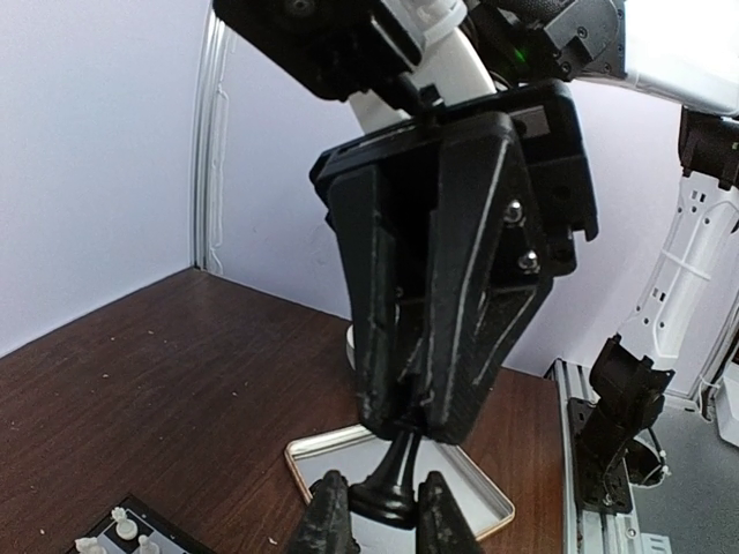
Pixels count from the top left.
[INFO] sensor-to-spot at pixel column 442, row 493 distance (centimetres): 7.9
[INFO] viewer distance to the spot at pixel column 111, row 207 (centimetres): 53.0
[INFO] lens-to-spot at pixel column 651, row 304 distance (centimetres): 32.2
